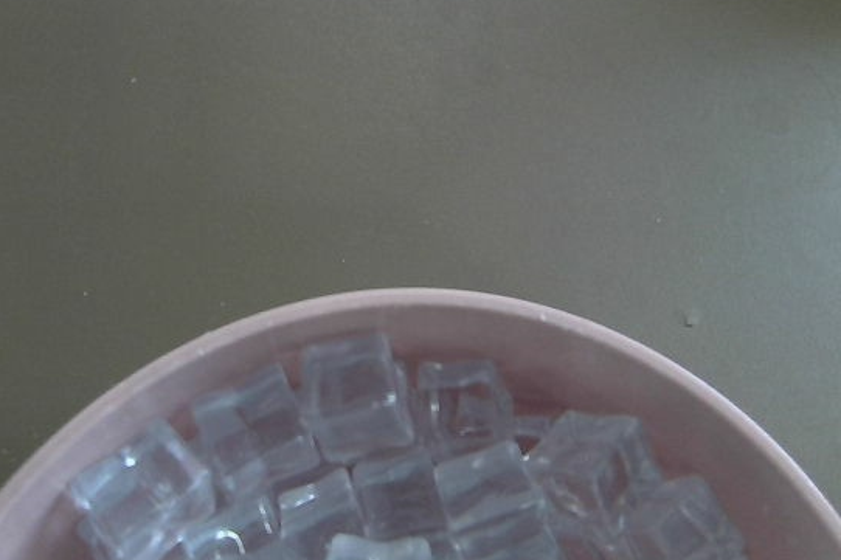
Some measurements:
Quick check: width of the ice at [353, 396] in mm?
about 25 mm

How far does the camera sit from the pink bowl at [559, 360] in mm?
about 162 mm

